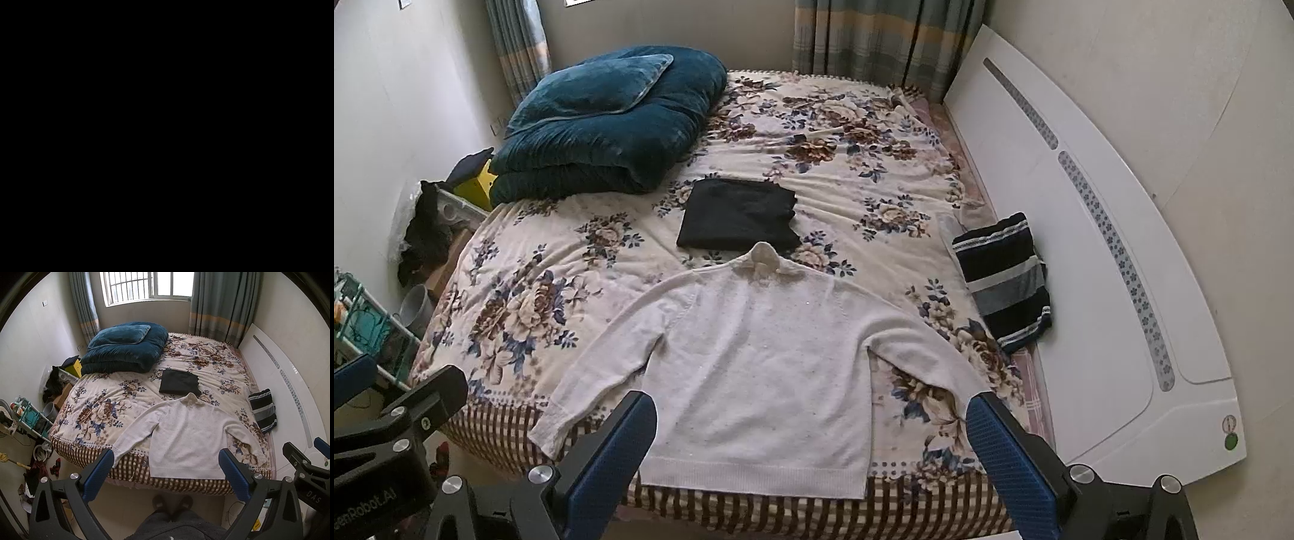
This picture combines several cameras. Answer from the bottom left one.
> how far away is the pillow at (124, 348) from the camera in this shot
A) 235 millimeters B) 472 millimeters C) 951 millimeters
C)
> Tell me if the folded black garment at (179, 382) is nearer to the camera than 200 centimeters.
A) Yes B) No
A)
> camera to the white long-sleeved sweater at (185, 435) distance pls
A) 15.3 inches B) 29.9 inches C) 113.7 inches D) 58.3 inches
B)
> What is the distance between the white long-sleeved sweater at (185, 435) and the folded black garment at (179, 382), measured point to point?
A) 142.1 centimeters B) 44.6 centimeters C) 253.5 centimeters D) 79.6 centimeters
B)
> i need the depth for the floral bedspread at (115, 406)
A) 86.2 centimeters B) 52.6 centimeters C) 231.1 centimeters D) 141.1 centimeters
A)
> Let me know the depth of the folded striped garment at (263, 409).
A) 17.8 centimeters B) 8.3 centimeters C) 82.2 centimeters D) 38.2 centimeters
C)
